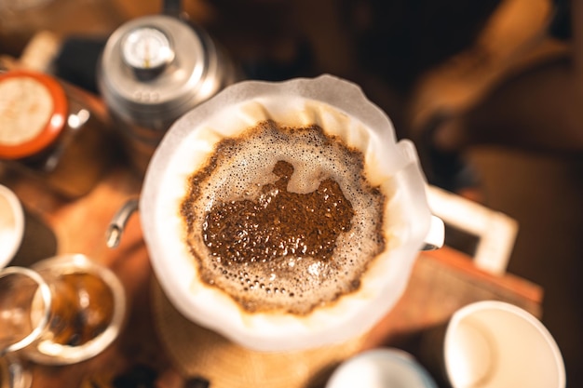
the ceramic coffee dripper located at 288,112 how wide
[A] 275 mm [B] 110 mm [C] 174 mm [D] 435 mm
[B] 110 mm
Depth estimate for the ceramic coffee dripper located at 288,112, please.
[A] 156 mm [B] 285 mm
[B] 285 mm
